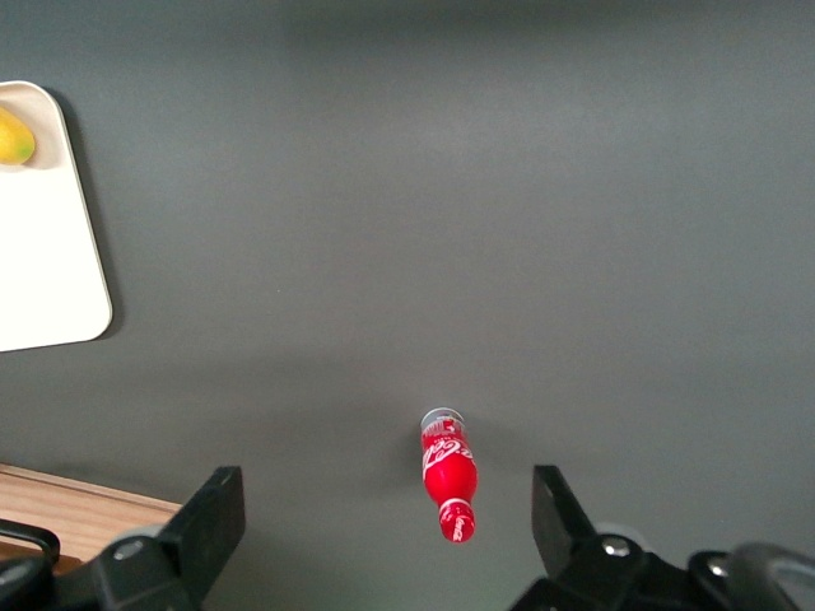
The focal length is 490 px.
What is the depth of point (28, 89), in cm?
48.9
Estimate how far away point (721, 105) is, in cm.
51.9
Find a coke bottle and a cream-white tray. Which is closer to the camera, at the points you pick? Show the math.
Coke bottle: at (447, 477), depth ≈ 43.9 cm
Cream-white tray: at (45, 255), depth ≈ 52.2 cm
Compare the depths: 43.9 < 52.2
Closer: coke bottle
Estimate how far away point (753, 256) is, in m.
0.551
